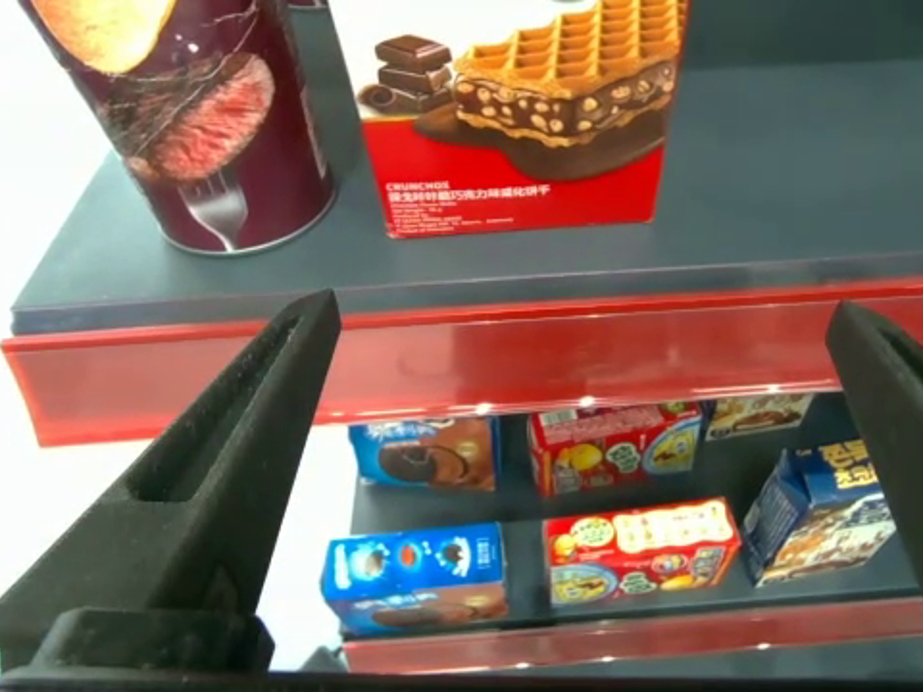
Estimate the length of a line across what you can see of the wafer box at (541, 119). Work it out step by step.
Actual size ≈ 9.3 cm
Edge pixels: (362, 119), (666, 119)
Size in the image = 666 - 362 = 304 px
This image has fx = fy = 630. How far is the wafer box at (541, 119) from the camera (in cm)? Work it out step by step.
Depth = focal length · actual size / size in the image = 630 · 9.3 / 304 = 19.3 cm
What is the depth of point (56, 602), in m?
0.067
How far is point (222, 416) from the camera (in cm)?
9.3
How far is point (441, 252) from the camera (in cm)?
21.8
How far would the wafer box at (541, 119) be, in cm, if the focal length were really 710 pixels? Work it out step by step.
Depth = focal length · actual size / size in the image = 710 · 9.3 / 304 = 21.7 cm
